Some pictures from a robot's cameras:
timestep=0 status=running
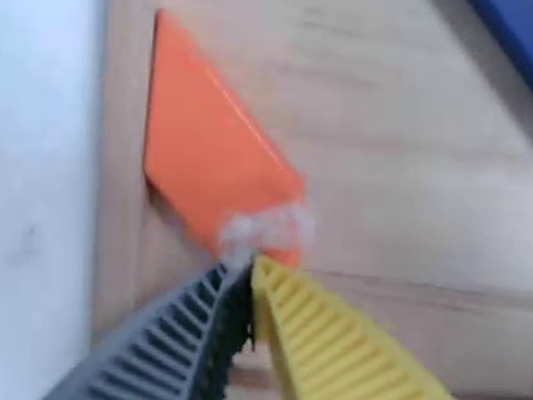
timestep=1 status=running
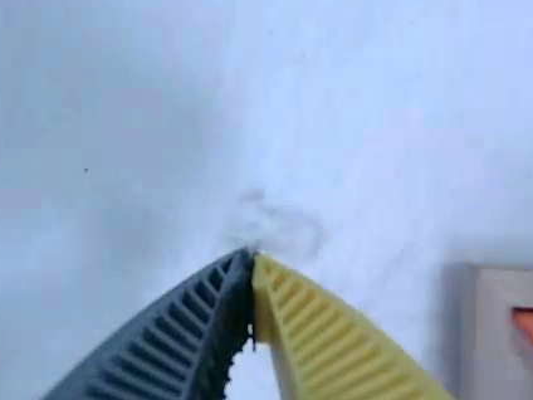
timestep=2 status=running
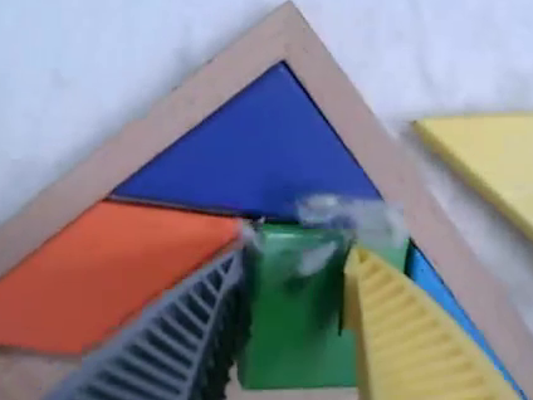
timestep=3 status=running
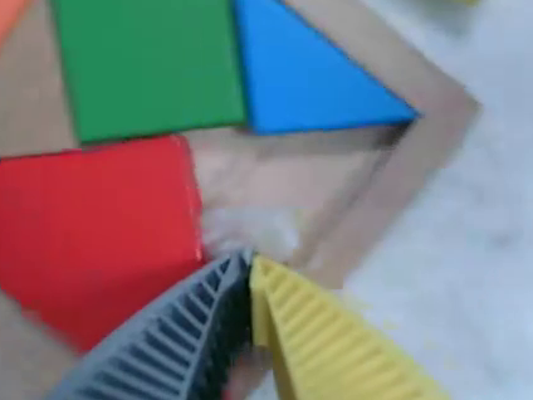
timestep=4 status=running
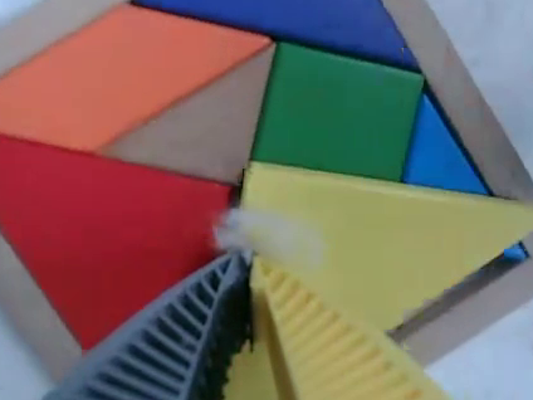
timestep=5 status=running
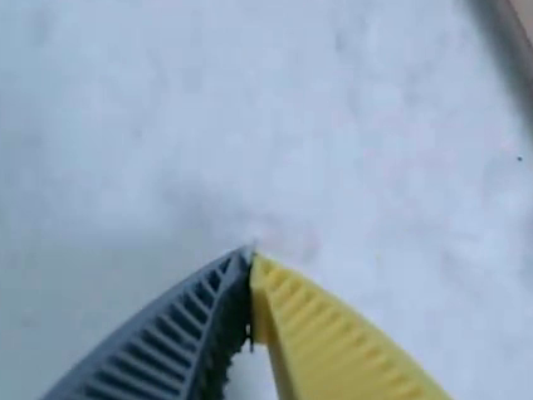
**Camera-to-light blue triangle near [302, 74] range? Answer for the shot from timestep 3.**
Maybe 12 centimetres.

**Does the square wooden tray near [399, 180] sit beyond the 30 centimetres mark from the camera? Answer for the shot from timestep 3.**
no

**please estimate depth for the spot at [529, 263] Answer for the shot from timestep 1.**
Depth: 16 centimetres.

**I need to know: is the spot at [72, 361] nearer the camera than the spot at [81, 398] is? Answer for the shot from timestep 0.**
no

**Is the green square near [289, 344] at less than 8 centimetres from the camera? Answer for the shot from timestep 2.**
no

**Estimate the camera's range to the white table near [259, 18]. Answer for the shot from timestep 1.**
Roughly 15 centimetres.

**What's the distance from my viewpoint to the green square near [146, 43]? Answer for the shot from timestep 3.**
11 centimetres from the camera.

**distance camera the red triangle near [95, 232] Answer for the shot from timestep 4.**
It's 13 centimetres away.

